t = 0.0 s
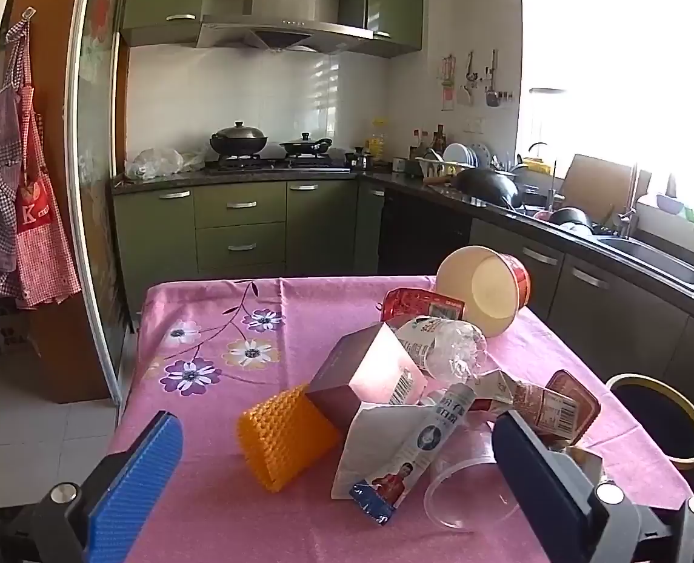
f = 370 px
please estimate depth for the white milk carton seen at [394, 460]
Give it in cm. 25.3
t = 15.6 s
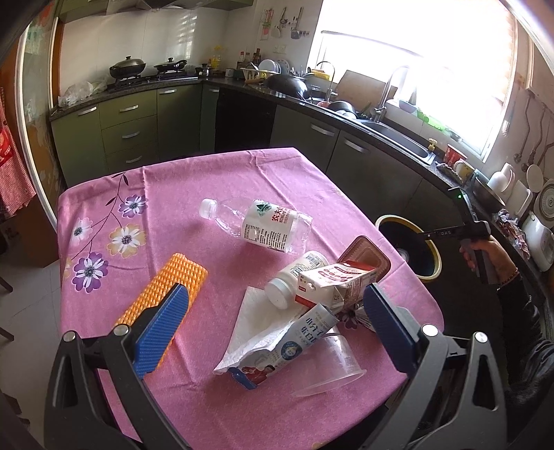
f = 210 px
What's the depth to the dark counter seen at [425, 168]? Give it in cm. 64.3
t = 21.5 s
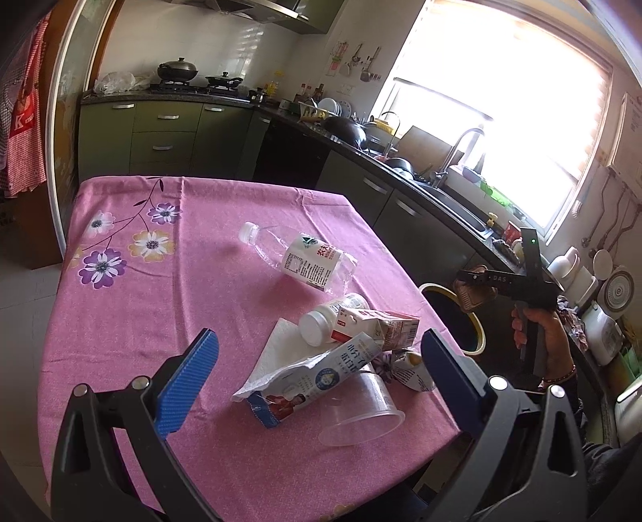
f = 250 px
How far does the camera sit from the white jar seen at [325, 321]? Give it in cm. 26.1
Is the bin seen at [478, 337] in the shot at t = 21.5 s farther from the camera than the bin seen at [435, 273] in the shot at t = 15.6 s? Yes
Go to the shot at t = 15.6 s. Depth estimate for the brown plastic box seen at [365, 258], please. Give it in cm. 28.5
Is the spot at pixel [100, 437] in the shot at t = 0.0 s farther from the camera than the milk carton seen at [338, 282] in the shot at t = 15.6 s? Yes
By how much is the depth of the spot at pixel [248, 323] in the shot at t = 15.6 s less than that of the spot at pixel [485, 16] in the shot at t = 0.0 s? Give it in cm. 135.5
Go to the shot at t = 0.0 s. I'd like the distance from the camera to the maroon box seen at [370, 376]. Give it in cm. 28.4
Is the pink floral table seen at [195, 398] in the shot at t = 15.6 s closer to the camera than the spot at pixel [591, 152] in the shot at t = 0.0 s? Yes
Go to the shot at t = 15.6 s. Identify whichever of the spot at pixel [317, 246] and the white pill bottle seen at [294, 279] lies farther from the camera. spot at pixel [317, 246]
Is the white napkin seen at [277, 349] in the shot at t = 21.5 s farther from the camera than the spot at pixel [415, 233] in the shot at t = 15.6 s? No
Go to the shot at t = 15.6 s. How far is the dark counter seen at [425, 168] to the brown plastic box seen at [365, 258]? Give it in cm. 63.1
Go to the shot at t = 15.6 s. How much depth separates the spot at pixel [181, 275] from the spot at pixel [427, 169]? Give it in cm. 40.7
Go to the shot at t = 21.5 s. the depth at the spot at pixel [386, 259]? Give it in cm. 51.2
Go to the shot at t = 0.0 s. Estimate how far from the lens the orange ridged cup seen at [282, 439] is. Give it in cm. 26.5
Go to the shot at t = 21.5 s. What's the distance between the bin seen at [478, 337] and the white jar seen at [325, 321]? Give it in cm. 50.8
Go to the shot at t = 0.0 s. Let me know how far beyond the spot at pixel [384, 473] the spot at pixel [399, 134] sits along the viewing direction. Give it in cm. 206.8
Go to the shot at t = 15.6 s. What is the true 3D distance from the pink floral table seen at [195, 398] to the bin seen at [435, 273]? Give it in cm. 55.9
